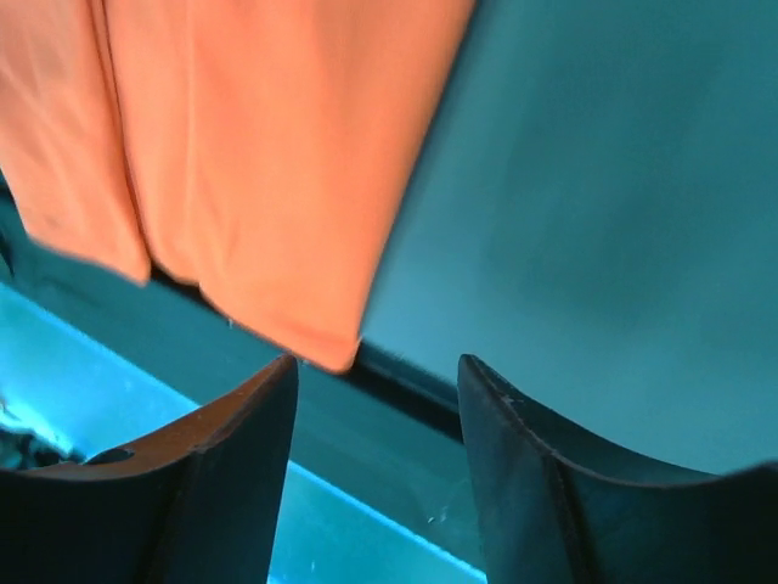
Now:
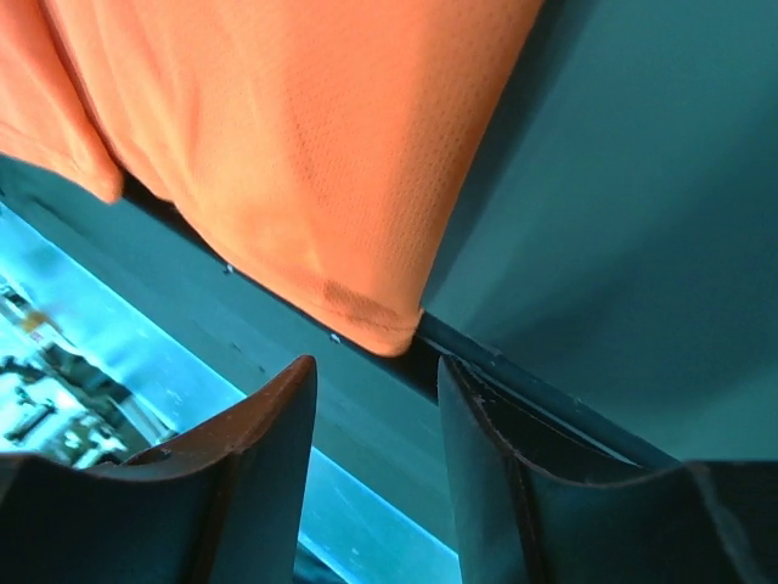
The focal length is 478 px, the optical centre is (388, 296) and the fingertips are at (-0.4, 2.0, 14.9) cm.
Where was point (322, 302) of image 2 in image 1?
[300, 338]
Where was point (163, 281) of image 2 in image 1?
[166, 340]
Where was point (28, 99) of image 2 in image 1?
[98, 216]
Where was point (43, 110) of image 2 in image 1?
[105, 219]
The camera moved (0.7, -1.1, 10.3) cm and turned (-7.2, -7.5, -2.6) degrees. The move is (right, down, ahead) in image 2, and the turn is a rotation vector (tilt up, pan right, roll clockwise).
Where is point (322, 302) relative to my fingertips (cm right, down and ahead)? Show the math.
In image 1: (300, 338)
Lens distortion: small
With the camera's turn undone = (300, 338) rotated by (7.2, 7.5, 2.6) degrees = (363, 275)
Shift in x = 363 - 322 = 41 px
Pixels from centre = 363 - 388 = -25 px
Depth = (focal length · move right - pixels from centre · move ahead) / shift = (478 · 0.7 - (-25) · 10.3) / 41 = (334.6 - (-257.5)) / 41 = 592.1 / 41 = 14.4 cm
Right of the camera = (x - centre x) · depth / focal length = (322 - 388) · 14.4 / 478 = -2.0 cm
Down from the camera = (y - centre y) · depth / focal length = (302 - 296) · 14.4 / 478 = 0.2 cm
Offset = (right, down, depth) - fingertips = (-2.0, 0.2, 14.4) - (-0.4, 2.0, 14.9) = (-1.6, -1.8, -0.5) cm
Would closing now pinch that exact spot? maybe
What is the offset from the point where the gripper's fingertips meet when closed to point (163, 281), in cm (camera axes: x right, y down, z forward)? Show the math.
In image 1: (166, 340)
Lens distortion: small
With the camera's turn undone = (166, 340) rotated by (7.2, 7.5, 2.6) degrees = (238, 271)
Shift in x = 238 - 163 = 75 px
Pixels from centre = 238 - 388 = -150 px
Depth = (focal length · move right - pixels from centre · move ahead) / shift = (478 · 0.7 - (-150) · 10.3) / 75 = (334.6 - (-1545)) / 75 = 1879.6 / 75 = 25.1 cm
Right of the camera = (x - centre x) · depth / focal length = (163 - 388) · 25.1 / 478 = -11.8 cm
Down from the camera = (y - centre y) · depth / focal length = (281 - 296) · 25.1 / 478 = -0.8 cm
Offset = (right, down, depth) - fingertips = (-11.8, -0.8, 25.1) - (-0.4, 2.0, 14.9) = (-11.4, -2.8, 10.2) cm
Would closing now pinch that exact spot? no
